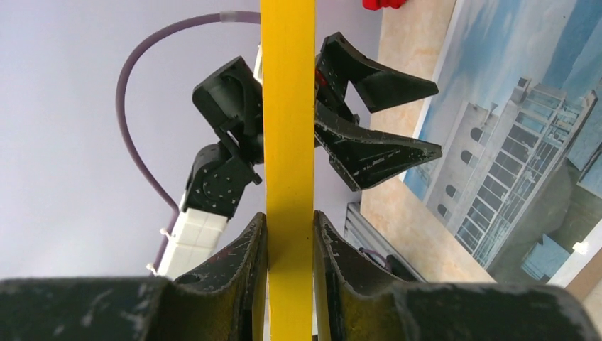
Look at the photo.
Check if point x=273, y=277 is closer to camera than point x=369, y=177. Answer yes or no.
yes
What is the depth value of point x=29, y=272? Reply in plain English.
Around 65.2 centimetres.
Can you see whether point x=386, y=118 or point x=497, y=71 is farther from the camera? Reply in plain English.
My answer is point x=386, y=118.
Camera distance of point x=441, y=32? Reply in plain English.
45.9 centimetres from the camera.
How far does the camera sit from point x=234, y=275? Reply in plain English.
I'd estimate 7.2 centimetres.
